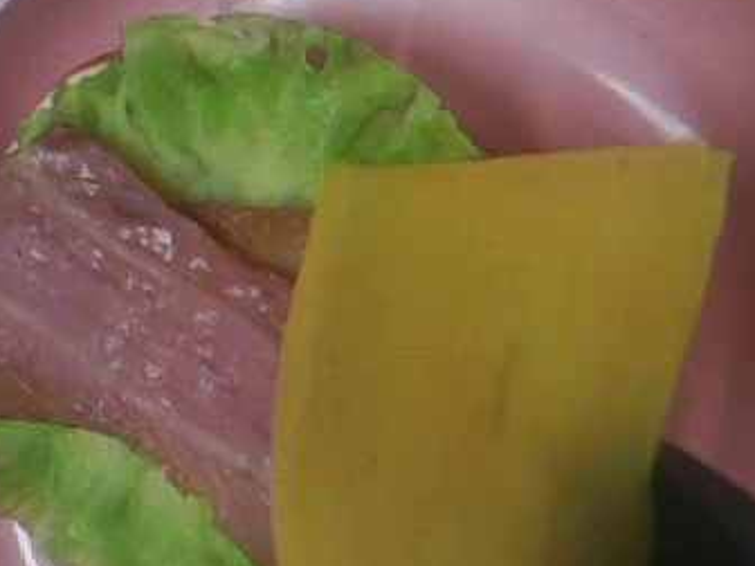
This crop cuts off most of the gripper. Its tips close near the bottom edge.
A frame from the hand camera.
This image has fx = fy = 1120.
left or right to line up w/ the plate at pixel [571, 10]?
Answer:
right
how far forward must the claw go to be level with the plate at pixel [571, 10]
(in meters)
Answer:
0.100 m
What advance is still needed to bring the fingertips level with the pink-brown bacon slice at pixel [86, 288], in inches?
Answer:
3.7 in
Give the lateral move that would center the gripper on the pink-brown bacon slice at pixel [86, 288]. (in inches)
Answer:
1.3 in left
